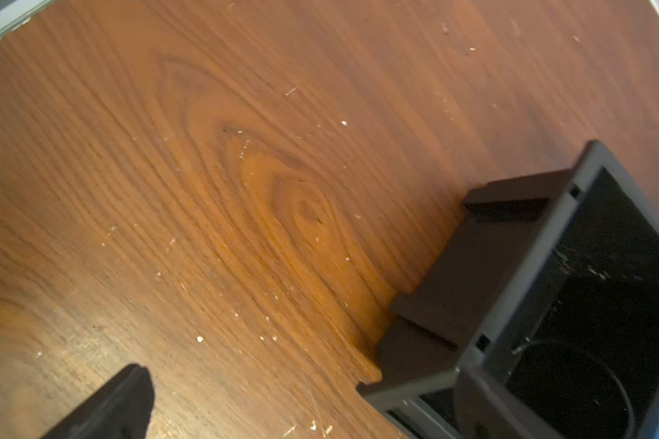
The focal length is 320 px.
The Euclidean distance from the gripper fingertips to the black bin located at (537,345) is 9.1 in.
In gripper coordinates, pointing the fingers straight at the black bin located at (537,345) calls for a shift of 6.9 in right and 4.4 in down.
